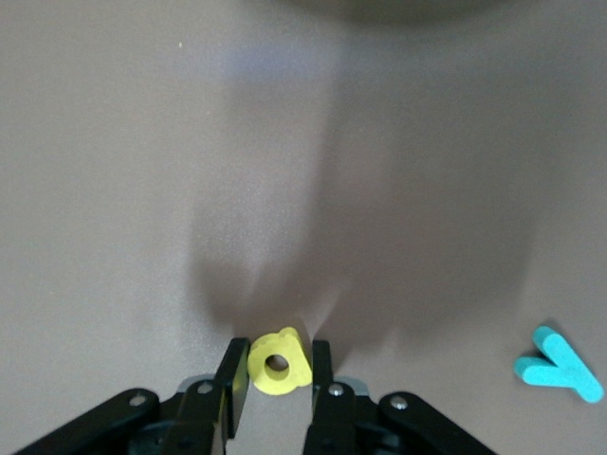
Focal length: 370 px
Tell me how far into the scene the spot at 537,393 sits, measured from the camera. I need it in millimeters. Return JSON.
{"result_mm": 154}

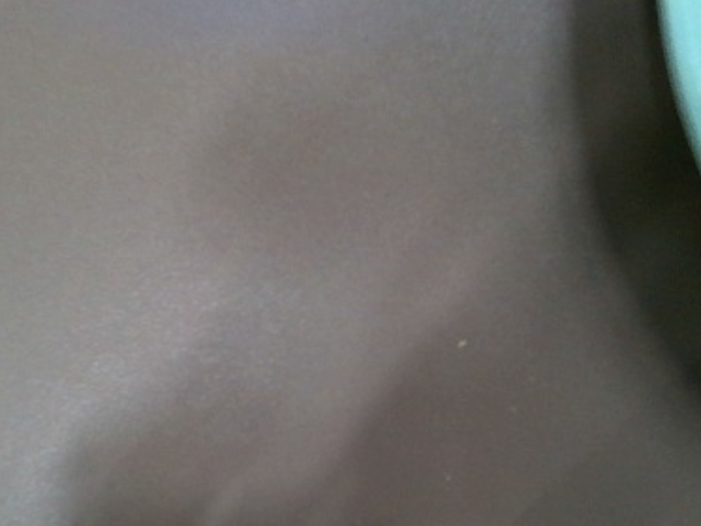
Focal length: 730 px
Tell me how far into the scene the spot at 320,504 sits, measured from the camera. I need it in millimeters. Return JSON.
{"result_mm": 145}

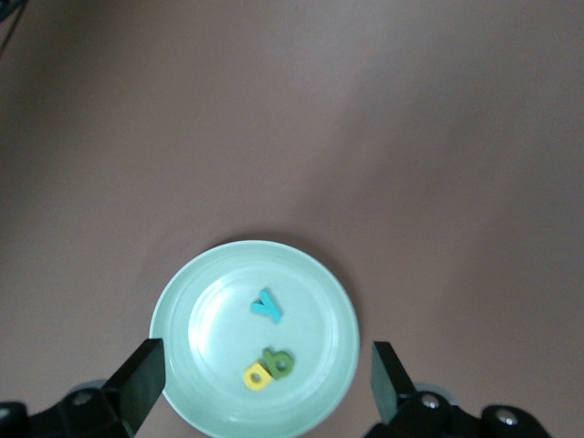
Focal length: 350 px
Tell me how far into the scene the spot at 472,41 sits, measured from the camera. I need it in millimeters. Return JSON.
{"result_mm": 350}

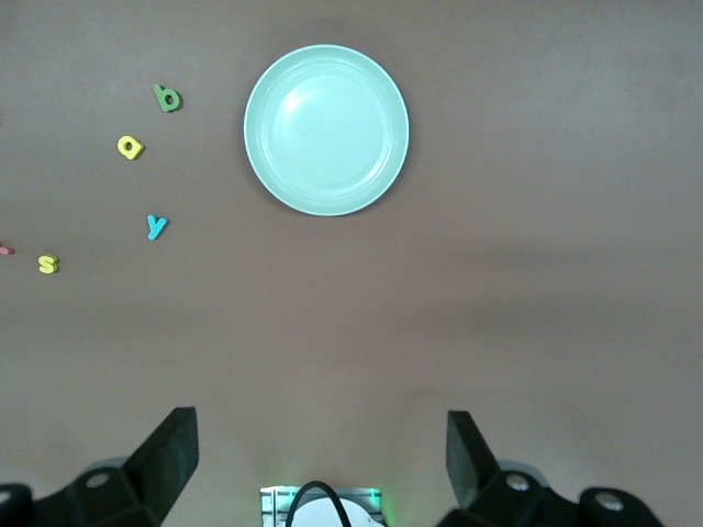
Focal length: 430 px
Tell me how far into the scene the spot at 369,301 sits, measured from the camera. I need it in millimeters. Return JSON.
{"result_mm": 597}

